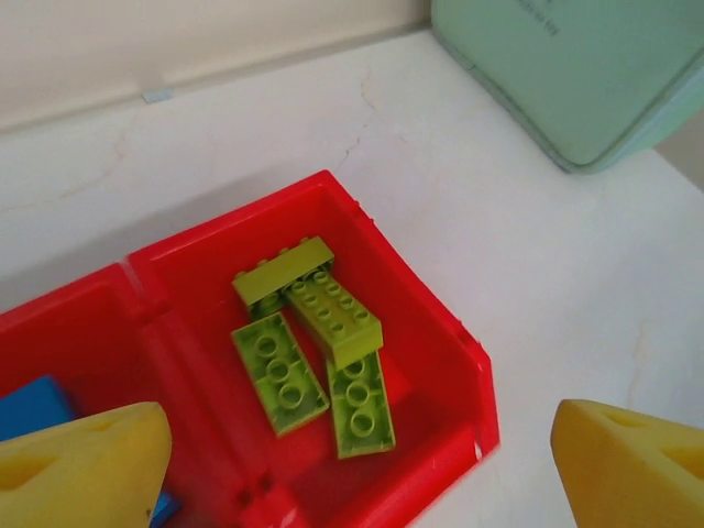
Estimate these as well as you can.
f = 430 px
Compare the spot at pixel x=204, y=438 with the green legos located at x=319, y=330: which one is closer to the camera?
Looks like the spot at pixel x=204, y=438.
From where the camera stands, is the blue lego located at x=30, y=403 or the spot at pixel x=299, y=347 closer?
The blue lego located at x=30, y=403, by the look of it.
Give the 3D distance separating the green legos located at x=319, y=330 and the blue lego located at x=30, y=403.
Around 134mm.
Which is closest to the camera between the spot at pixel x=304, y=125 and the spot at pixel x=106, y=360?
The spot at pixel x=106, y=360 is nearer.
